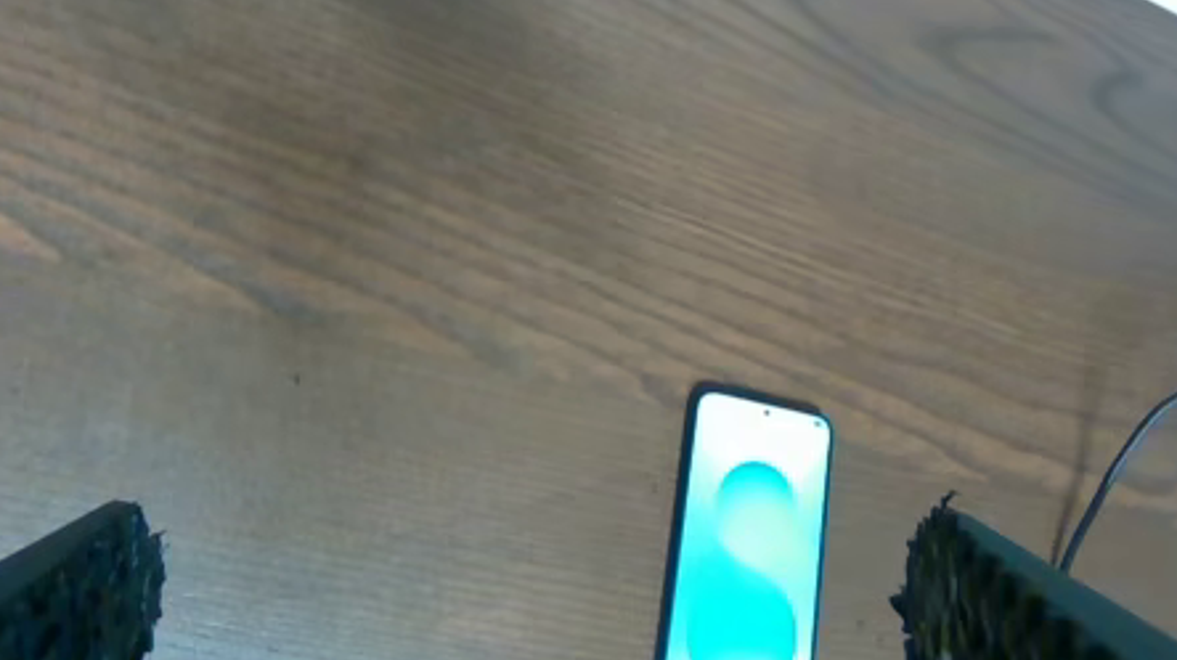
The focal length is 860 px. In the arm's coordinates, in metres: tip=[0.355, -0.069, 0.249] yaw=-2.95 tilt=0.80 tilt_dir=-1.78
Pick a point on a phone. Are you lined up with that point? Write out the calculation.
Phone: pixel (740, 584)
Where the gripper would land if it went straight down: (278, 500)
Gap right in the picture ≈ 0.198 m
Gap up in the picture ≈ -0.035 m
Picture right, in the arm's axes = (cos(yaw), sin(yaw)) = (cos(-2.95), sin(-2.95)) = (-0.982, -0.190)
Picture up, in the arm's axes = (-sin(yaw), cos(yaw)) = (0.190, -0.982)
Move = gap right × picture right + gap up × picture up = 0.198 × (-0.982, -0.190) + (-0.035) × (0.190, -0.982) = (-0.201, -0.003) m
Goal = tip + move = (0.355, -0.069) + (-0.201, -0.003) = (0.154, -0.072) m
Length of the move = √((-0.201)² + (-0.003)²) = 0.201 m
Lined up (within 0.02 m)? 0.201 ≥ 0.02, so no
